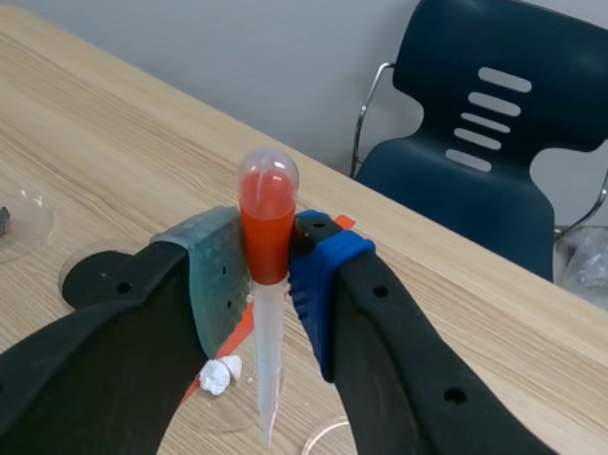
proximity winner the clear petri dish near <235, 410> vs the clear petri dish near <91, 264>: clear petri dish near <235, 410>
